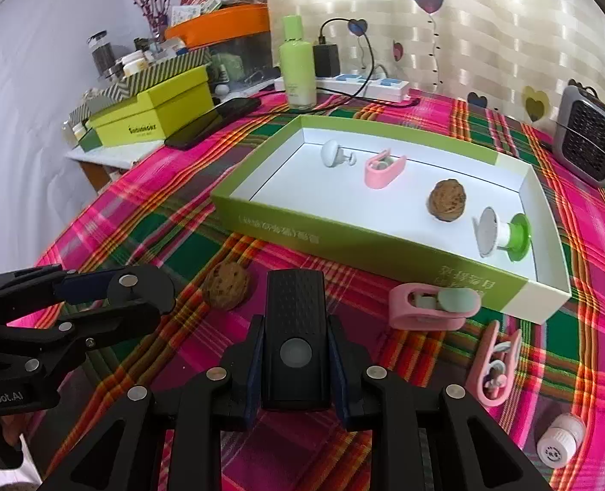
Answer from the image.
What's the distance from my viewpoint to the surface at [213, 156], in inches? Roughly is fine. 12 in
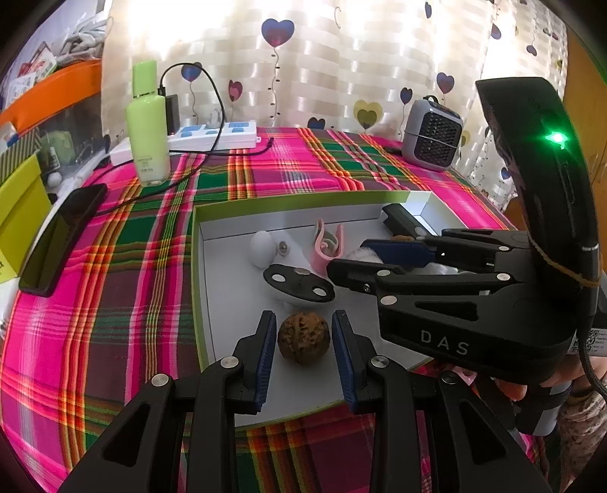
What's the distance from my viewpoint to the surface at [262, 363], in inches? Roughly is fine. 3 in
